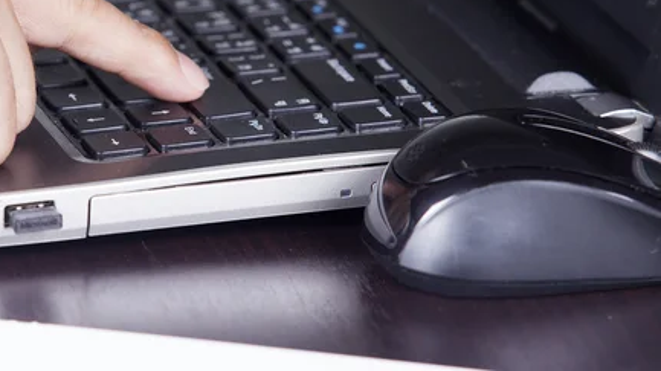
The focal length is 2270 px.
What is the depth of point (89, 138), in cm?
62.2
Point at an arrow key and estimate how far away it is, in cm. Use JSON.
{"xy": [157, 115], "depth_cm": 64.0}
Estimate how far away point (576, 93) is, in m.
0.672
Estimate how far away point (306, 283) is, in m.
0.604
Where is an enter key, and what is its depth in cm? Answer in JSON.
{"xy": [338, 83], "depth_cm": 66.0}
